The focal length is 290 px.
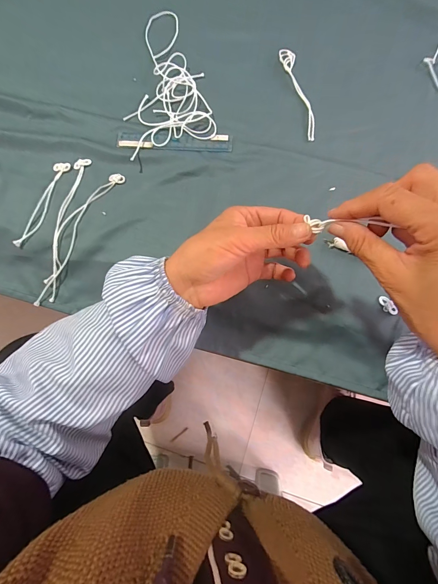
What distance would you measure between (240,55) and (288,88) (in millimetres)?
94

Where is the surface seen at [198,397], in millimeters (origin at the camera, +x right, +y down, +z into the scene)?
(-57, 296, 811)

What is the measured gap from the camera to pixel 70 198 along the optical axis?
37.5 centimetres

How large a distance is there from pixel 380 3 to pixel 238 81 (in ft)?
0.812

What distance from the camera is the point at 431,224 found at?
166 mm

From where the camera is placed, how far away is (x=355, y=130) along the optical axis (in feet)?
1.289

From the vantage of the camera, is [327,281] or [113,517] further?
[327,281]

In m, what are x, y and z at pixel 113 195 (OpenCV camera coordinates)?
(-0.139, -0.127, 0.380)

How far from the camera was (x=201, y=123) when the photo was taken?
405mm

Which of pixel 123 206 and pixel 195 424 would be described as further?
pixel 195 424

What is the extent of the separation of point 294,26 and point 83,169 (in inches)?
14.72

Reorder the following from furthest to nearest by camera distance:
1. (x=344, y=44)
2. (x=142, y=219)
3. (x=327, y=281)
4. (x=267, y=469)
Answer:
1. (x=267, y=469)
2. (x=344, y=44)
3. (x=142, y=219)
4. (x=327, y=281)

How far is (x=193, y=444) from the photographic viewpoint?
78.1cm

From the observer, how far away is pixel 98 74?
0.429 metres

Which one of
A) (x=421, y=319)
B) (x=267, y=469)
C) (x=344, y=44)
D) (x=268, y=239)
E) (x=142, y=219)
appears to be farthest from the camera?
(x=267, y=469)

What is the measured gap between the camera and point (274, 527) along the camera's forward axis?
0.792 ft

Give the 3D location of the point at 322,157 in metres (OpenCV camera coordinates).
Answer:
(0.138, -0.180, 0.383)

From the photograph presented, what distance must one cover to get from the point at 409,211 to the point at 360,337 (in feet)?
0.637

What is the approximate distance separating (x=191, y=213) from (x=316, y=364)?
9.46 inches

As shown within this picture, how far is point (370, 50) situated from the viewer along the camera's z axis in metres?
0.410

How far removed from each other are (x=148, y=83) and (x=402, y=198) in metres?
0.412

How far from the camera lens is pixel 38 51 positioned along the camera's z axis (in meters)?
0.442
